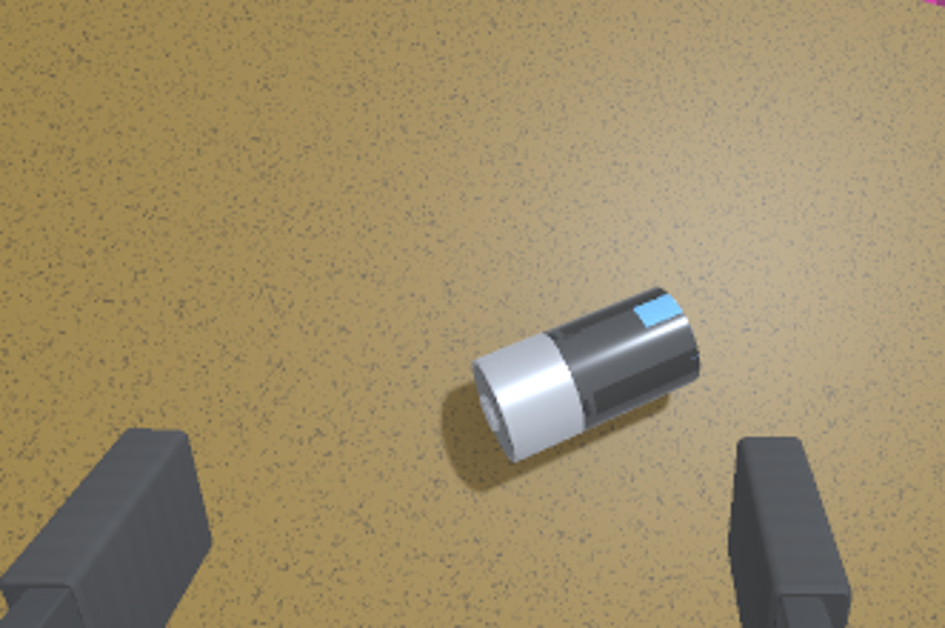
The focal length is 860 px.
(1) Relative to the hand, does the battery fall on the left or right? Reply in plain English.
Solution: I'm going with right.
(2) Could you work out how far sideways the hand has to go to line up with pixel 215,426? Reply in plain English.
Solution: 8 cm left, approximately.
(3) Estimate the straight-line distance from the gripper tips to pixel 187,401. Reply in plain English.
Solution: approx 13 cm
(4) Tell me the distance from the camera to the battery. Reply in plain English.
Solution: 20 cm, roughly.
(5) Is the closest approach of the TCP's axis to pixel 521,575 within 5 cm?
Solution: No
